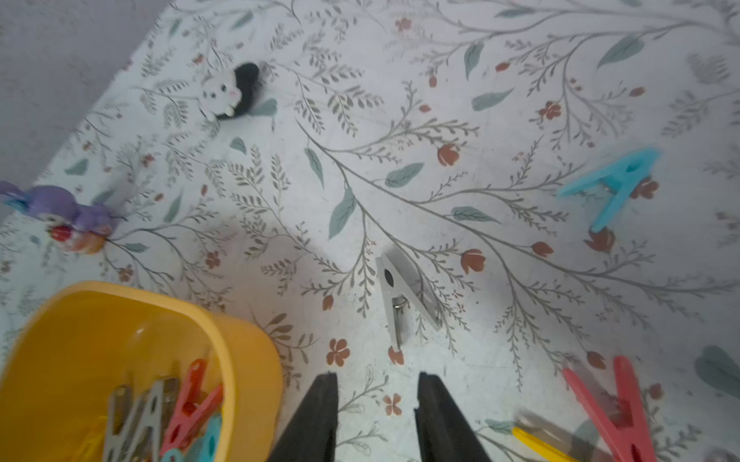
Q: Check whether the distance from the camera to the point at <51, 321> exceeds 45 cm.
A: No
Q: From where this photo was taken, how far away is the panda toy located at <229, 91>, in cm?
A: 25.3
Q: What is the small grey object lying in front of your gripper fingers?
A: A clothespin
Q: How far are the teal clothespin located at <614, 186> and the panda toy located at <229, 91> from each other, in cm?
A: 29.4
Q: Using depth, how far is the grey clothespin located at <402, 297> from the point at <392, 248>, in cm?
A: 3.3
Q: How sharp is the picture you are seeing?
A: Somewhat soft and blurry
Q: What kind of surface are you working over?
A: A white cloth with a leaf and flower pattern
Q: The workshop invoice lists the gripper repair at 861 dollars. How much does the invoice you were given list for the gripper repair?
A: 861 dollars
